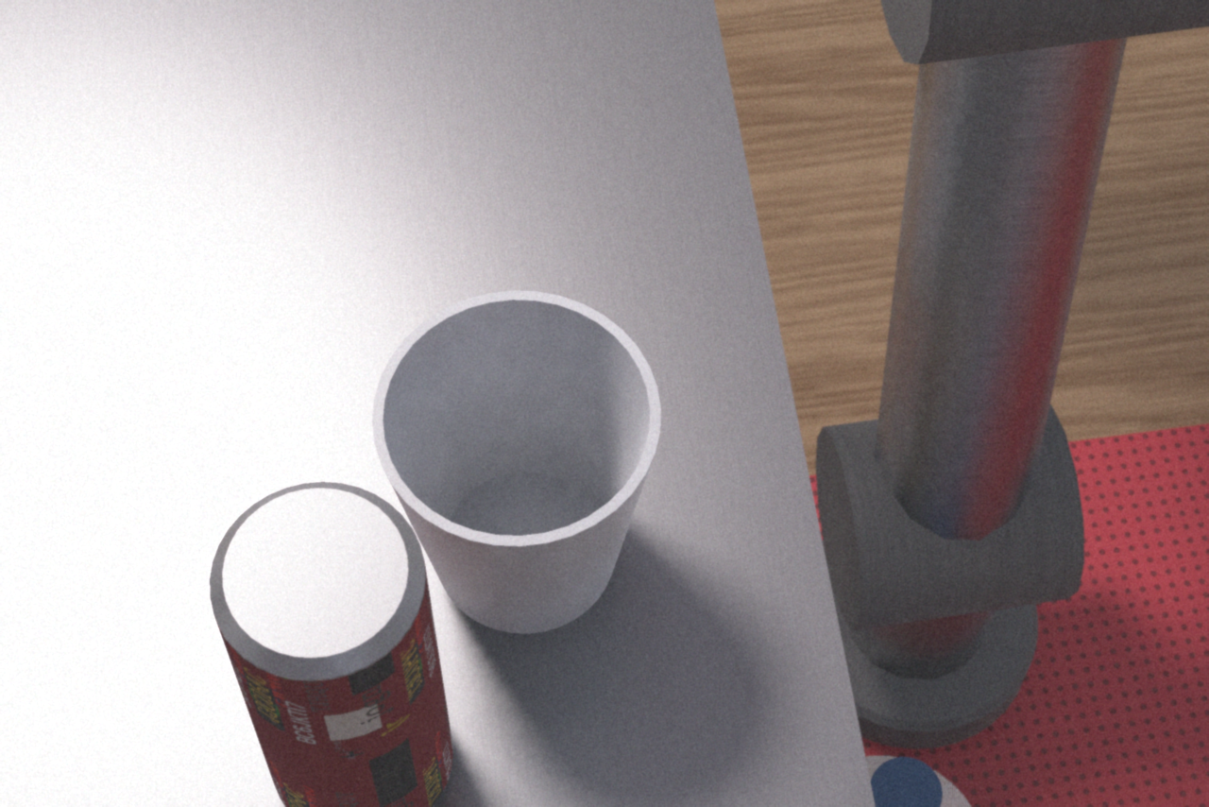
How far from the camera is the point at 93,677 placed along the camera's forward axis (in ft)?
2.338

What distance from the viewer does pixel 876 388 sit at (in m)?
2.195

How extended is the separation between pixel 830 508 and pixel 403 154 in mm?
467

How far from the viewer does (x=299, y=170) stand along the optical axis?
79.8cm

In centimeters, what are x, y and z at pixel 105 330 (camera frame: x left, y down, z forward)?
(16.0, -2.4, 76.9)

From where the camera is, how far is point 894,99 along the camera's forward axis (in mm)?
2348

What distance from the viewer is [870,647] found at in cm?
128.6

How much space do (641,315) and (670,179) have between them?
5.3cm

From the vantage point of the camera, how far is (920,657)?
1.267m

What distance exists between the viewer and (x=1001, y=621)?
1310 millimetres

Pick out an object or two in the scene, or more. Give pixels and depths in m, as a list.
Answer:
- cup (519, 452): 0.732 m

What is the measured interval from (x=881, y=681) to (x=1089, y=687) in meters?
0.125

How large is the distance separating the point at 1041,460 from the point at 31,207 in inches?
21.73

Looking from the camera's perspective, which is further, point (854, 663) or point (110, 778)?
point (854, 663)

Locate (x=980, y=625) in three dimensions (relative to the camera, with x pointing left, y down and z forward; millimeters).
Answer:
(-197, 116, 1254)

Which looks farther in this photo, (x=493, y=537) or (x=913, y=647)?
(x=913, y=647)

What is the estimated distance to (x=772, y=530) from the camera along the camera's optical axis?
2.414 ft

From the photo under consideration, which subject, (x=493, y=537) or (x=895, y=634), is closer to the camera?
(x=493, y=537)
